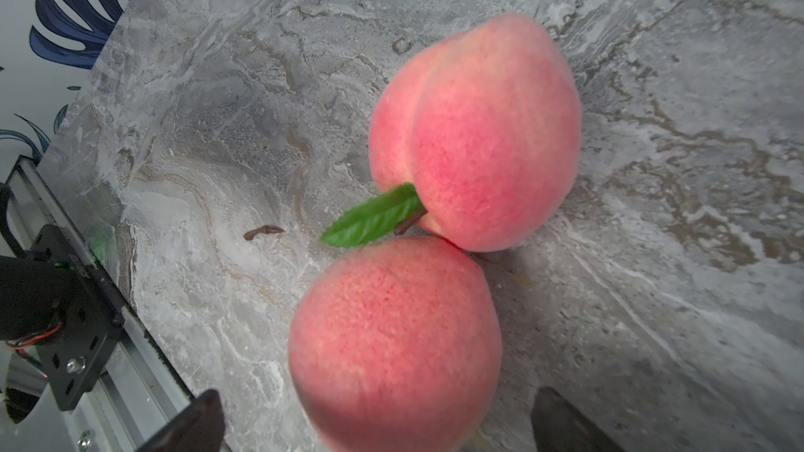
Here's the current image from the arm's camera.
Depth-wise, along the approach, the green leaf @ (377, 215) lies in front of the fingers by 1.7 in.
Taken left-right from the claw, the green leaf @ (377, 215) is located 0.1 in to the left.
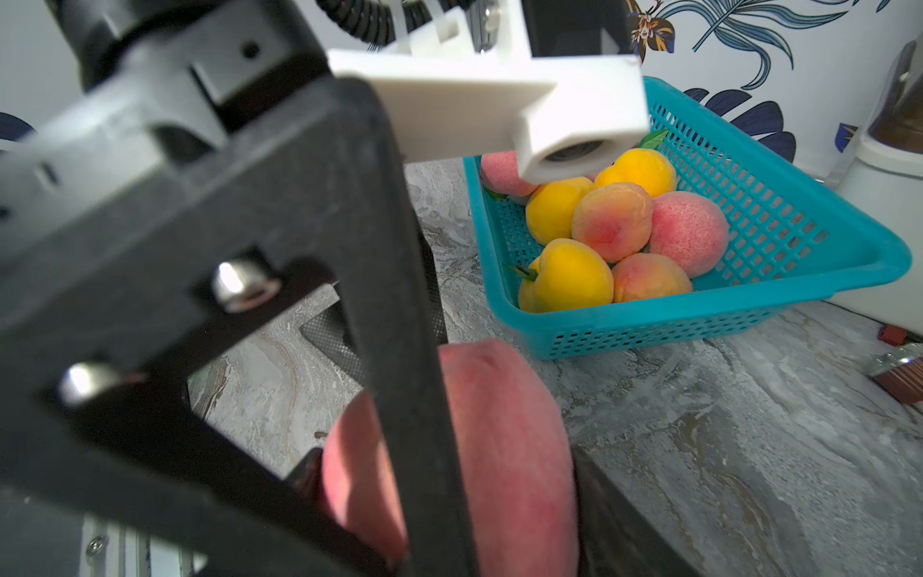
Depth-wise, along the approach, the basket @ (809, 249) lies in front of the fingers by 6.6 in.
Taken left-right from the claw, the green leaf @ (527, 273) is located 2.8 in to the right.
